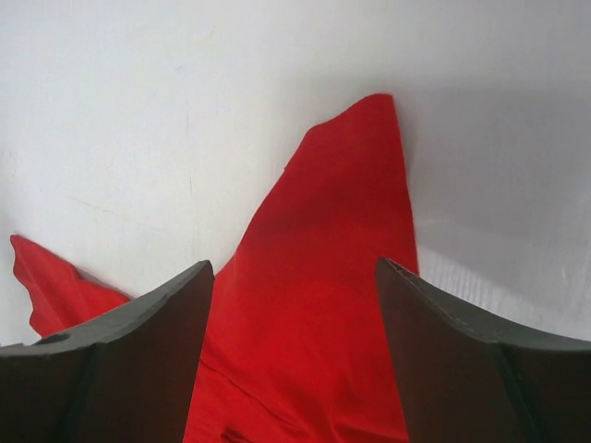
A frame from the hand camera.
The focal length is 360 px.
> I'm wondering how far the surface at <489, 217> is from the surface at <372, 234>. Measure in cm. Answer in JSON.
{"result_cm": 5.1}
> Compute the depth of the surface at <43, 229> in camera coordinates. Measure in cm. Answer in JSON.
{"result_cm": 41.4}
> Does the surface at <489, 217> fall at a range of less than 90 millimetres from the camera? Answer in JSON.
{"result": false}
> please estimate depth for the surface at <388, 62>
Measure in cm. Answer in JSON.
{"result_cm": 15.0}
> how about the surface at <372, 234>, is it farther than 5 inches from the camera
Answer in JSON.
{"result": true}
